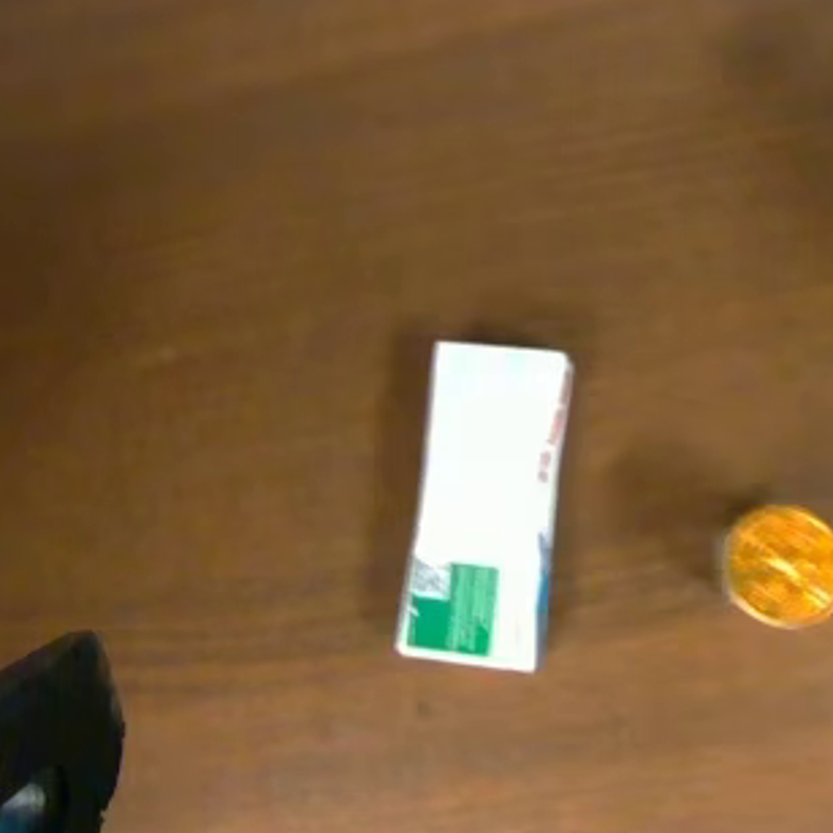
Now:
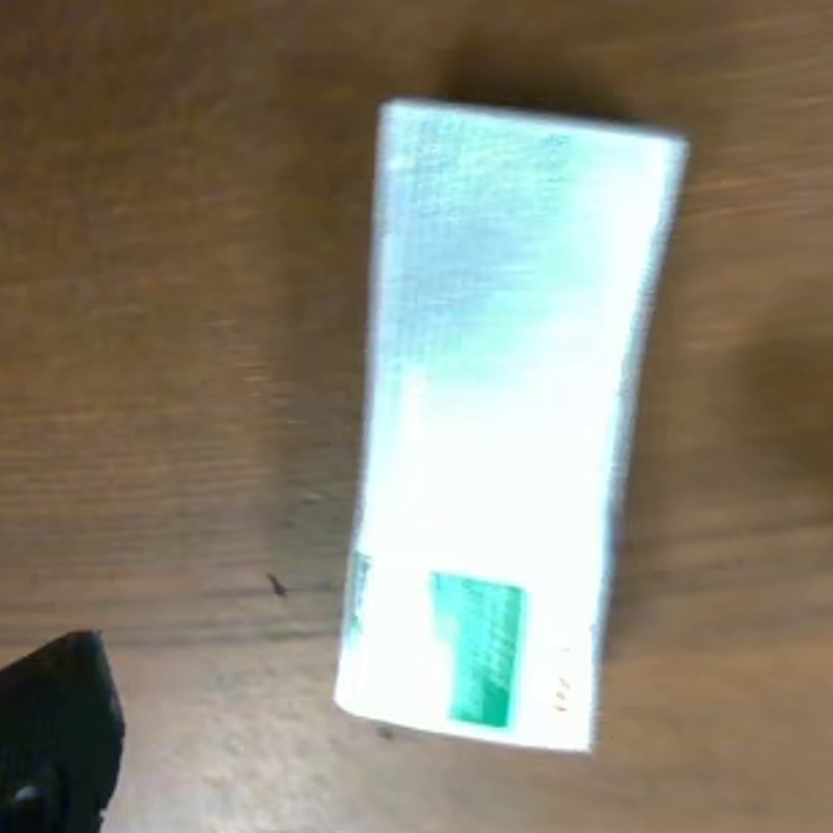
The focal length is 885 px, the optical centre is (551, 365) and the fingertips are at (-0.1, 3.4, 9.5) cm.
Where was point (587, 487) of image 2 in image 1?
[529, 513]
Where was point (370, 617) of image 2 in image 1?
[417, 593]
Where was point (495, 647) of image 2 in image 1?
[482, 604]
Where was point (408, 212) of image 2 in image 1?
[446, 388]
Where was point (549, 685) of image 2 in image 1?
[511, 627]
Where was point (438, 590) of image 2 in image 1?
[453, 572]
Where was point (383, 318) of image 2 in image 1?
[431, 448]
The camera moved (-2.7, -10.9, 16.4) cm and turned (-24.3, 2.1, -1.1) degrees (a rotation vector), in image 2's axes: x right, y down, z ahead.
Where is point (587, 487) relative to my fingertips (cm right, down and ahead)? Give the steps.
Match in image 1: (529, 513)
Lens distortion: small
With the camera's turn undone = (529, 513) rotated by (24.3, -2.1, 1.1) degrees = (496, 130)
Parallax in y = 130 - 487 = -357 px
Pixels from centre = 130 - 365 = -235 px
Depth = (focal length · move down - pixels from centre · move ahead) / parallax = (885 · (-10.9) - (-235) · 16.4) / (-357) = (-9646.5 - (-3854)) / (-357) = -5792.5 / (-357) = 16.2 cm
Right of the camera = (x - centre x) · depth / focal length = (587 - 551) · 16.2 / 885 = 0.7 cm
Down from the camera = (y - centre y) · depth / focal length = (487 - 365) · 16.2 / 885 = 2.2 cm
Offset = (right, down, depth) - fingertips = (0.7, 2.2, 16.2) - (-0.1, 3.4, 9.5) = (0.8, -1.2, 6.7) cm
Between the fingers? no
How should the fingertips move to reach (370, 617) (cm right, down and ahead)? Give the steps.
Match in image 1: (417, 593)
Lens distortion: small
With the camera's turn undone = (417, 593) rotated by (24.3, -2.1, 1.1) degrees = (385, 209)
Parallax in y = 209 - 617 = -408 px
Pixels from centre = 209 - 365 = -156 px
Depth = (focal length · move down - pixels from centre · move ahead) / parallax = (885 · (-10.9) - (-156) · 16.4) / (-408) = (-9646.5 - (-2558.4)) / (-408) = -7088.1 / (-408) = 17.4 cm
Right of the camera = (x - centre x) · depth / focal length = (370 - 551) · 17.4 / 885 = -3.6 cm
Down from the camera = (y - centre y) · depth / focal length = (617 - 365) · 17.4 / 885 = 5.0 cm
Offset = (right, down, depth) - fingertips = (-3.6, 5.0, 17.4) - (-0.1, 3.4, 9.5) = (-3.5, 1.6, 7.9) cm
Between the fingers? no
